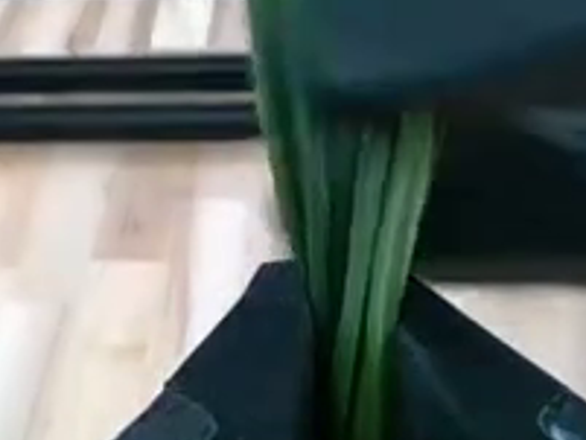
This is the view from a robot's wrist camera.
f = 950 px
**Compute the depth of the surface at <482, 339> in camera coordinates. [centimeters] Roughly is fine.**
9

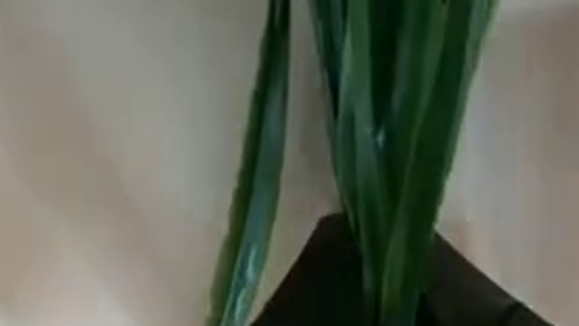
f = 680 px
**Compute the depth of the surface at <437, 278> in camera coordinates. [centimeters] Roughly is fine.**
8

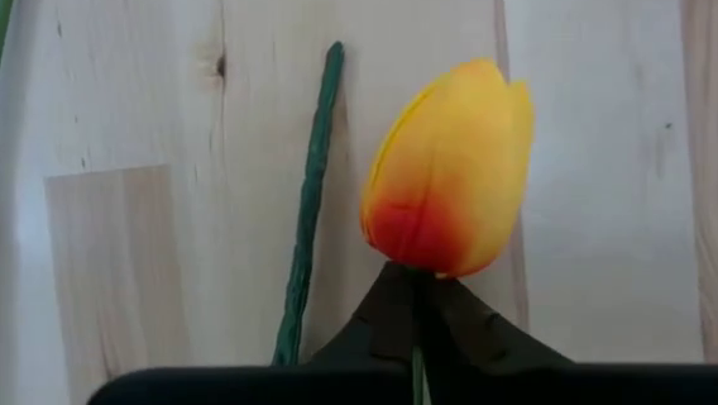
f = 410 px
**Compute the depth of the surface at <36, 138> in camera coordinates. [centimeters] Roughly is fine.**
12

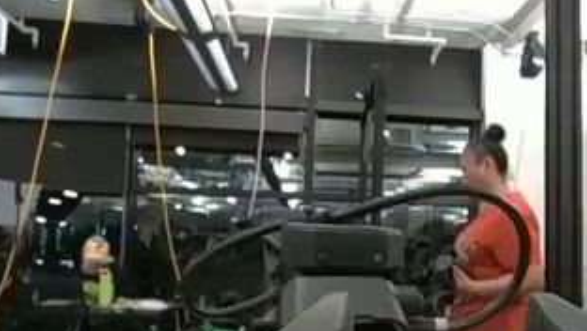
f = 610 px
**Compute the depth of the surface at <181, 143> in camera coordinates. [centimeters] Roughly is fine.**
498

